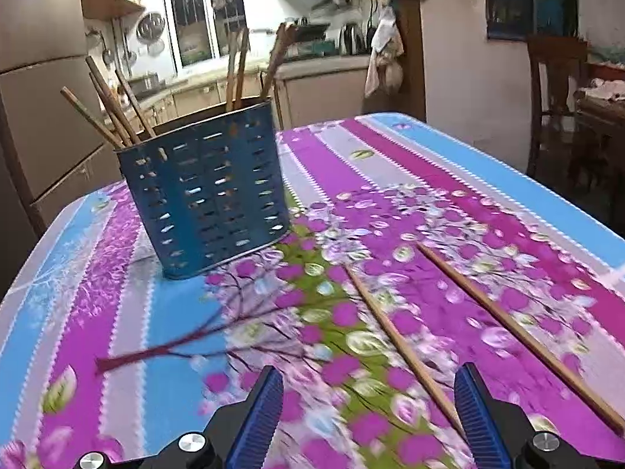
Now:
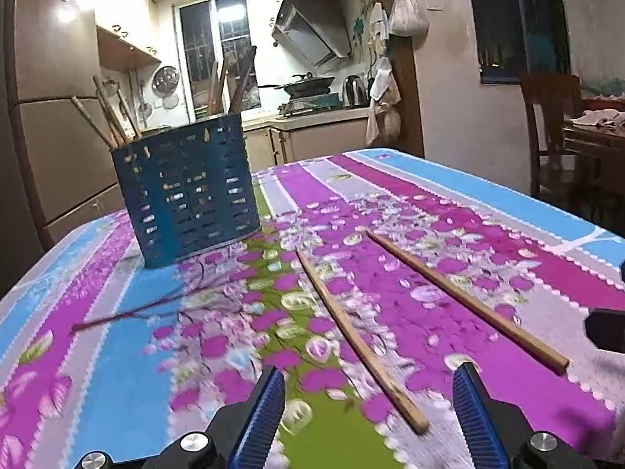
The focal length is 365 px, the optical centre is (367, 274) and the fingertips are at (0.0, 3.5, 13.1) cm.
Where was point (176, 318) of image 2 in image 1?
[226, 361]
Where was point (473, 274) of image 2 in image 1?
[536, 312]
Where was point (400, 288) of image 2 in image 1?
[470, 328]
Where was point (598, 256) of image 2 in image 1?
out of view
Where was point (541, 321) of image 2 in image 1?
[602, 376]
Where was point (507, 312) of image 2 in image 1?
[573, 364]
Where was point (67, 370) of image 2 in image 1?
[109, 429]
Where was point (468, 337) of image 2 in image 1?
[543, 393]
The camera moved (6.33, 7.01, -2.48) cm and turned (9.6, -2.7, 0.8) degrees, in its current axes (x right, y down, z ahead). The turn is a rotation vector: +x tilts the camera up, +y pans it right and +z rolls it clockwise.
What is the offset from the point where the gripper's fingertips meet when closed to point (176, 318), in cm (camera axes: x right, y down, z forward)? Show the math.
Same point in image 1: (226, 361)
Lens distortion: significant, but it mostly cancels in the depth
Corrected for the turn = (226, 361) rotated by (-9.6, 2.7, -0.8) degrees = (240, 429)
Shift in y = 429 - 318 = 111 px
Pixels from centre = 429 - 274 = 155 px
Depth = (focal length * move down - pixels from centre * move ahead) / shift = (365 * 7.01 - 155 * (-2.48)) / 111 = (2558.65 - (-384.4)) / 111 = 2943.05 / 111 = 26.5 cm
Right of the camera ≈ -15.4 cm
Down from the camera ≈ 3.6 cm
Offset = (right, down, depth) - fingertips = (-15.4, 3.6, 26.5) - (0.0, 3.5, 13.1) = (-15.4, 0.1, 13.4) cm
Between the fingers? no
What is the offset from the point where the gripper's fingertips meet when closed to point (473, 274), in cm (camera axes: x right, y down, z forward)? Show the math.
Same point in image 1: (536, 312)
Lens distortion: significant, but it mostly cancels in the depth
Corrected for the turn = (536, 312) rotated by (-9.6, 2.7, -0.8) degrees = (564, 375)
Shift in y = 375 - 274 = 101 px
Pixels from centre = 375 - 274 = 101 px
Depth = (focal length * move down - pixels from centre * move ahead) / shift = (365 * 7.01 - 101 * (-2.48)) / 101 = (2558.65 - (-250.48)) / 101 = 2809.13 / 101 = 27.8 cm
Right of the camera ≈ 8.3 cm
Down from the camera ≈ 0.0 cm
Offset = (right, down, depth) - fingertips = (8.3, 0.0, 27.8) - (0.0, 3.5, 13.1) = (8.3, -3.5, 14.7) cm
Between the fingers? no
